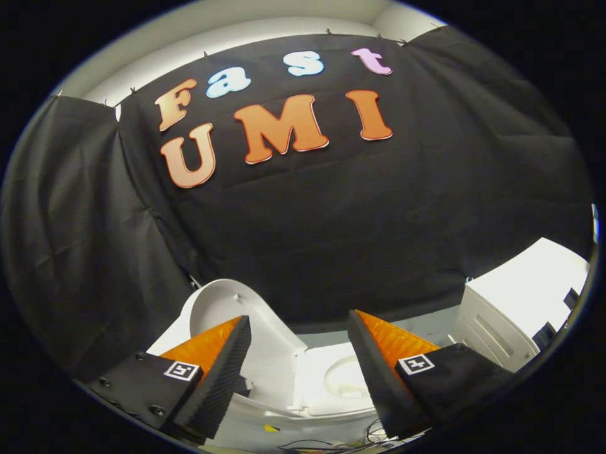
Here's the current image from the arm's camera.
Now find how far the point at (373, 243) is from the point at (284, 246). In centimetres, please. Roughly 45.2 centimeters.
Tell me how far into the scene the point at (266, 264) sits, measured from the camera. In centimetres, please. Roughly 109.0 centimeters.
Tell me the distance between the camera and the point at (218, 234). In centimetres, please. Roughly 106.2 centimeters.
